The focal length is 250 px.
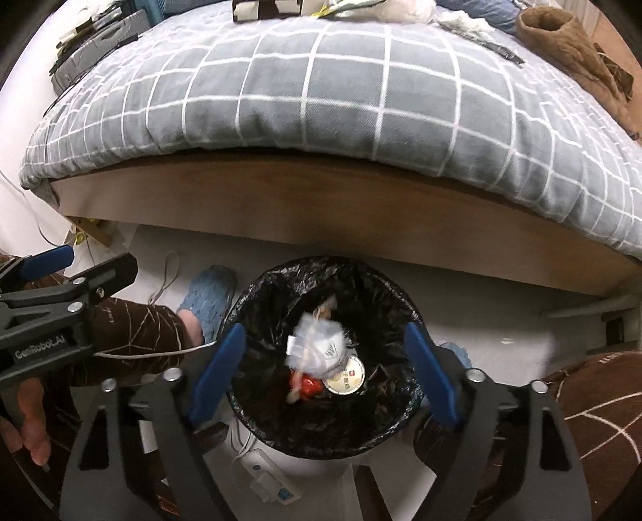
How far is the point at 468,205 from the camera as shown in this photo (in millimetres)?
202

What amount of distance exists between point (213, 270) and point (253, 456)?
0.47 metres

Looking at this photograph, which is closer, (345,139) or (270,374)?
(345,139)

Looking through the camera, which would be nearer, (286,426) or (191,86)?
(191,86)

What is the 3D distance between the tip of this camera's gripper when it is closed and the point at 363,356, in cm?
38.6

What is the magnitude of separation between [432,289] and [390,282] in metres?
0.31

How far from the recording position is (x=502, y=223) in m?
0.21

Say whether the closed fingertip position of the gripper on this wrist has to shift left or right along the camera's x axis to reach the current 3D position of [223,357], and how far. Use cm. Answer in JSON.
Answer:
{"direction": "left", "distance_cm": 4.3}

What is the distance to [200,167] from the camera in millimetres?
218

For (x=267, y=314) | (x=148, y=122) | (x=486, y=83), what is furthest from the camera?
(x=267, y=314)

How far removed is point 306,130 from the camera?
0.480 ft

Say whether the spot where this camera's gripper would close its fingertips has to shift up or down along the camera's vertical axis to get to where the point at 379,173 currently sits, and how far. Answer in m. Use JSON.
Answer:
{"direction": "up", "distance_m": 0.110}

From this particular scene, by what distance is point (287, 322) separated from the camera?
16.49 inches

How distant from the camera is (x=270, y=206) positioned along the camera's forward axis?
272 millimetres

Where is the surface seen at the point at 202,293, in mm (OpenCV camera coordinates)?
(-289, 75, 520)

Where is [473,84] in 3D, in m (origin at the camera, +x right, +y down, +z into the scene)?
(0.101, -0.121, 0.114)

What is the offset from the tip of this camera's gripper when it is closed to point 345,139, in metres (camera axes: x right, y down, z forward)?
(0.011, -0.117, 0.019)

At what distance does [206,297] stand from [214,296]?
0.02 metres

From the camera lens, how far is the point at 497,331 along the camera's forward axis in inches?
20.71

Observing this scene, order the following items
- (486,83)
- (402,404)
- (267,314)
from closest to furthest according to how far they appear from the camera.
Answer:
(486,83) < (402,404) < (267,314)

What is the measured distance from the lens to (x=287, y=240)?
348 millimetres

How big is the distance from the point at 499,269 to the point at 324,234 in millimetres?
262

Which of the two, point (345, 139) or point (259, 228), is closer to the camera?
point (345, 139)

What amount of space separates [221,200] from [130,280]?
0.602ft

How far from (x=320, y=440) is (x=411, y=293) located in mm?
407

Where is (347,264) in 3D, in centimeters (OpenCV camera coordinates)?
(2.8, 0.4, 33.0)

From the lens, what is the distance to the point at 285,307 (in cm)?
36.8
